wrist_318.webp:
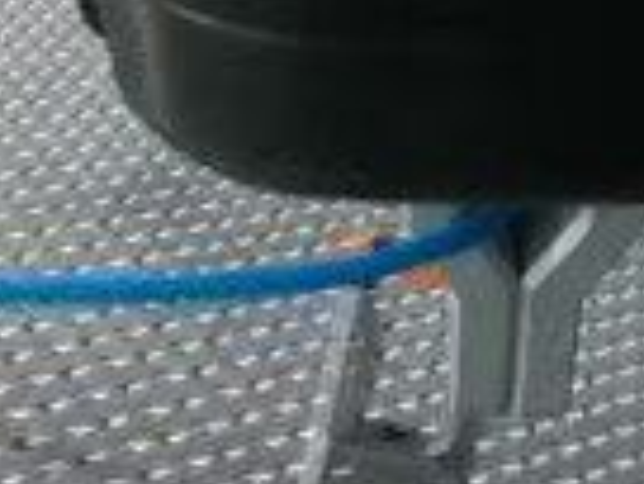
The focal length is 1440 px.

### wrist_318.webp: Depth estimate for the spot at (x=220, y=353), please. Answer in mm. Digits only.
513

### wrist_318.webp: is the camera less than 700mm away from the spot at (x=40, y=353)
Yes.

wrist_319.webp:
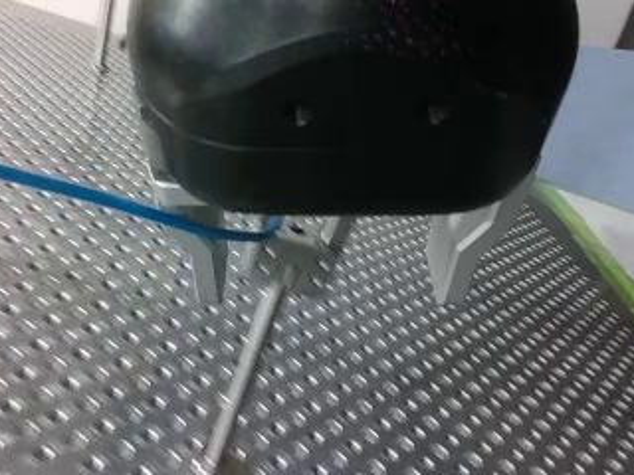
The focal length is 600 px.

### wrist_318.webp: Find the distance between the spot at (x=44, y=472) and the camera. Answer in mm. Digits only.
449

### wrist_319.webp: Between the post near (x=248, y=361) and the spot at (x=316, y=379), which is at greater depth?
spot at (x=316, y=379)

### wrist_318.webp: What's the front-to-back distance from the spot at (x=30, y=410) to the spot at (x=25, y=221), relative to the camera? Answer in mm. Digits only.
96

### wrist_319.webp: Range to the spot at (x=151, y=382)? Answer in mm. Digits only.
291

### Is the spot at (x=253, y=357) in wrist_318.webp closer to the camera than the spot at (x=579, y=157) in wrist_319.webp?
Yes.

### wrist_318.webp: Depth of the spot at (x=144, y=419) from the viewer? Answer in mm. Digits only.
476

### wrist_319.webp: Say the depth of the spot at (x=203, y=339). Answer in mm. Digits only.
331

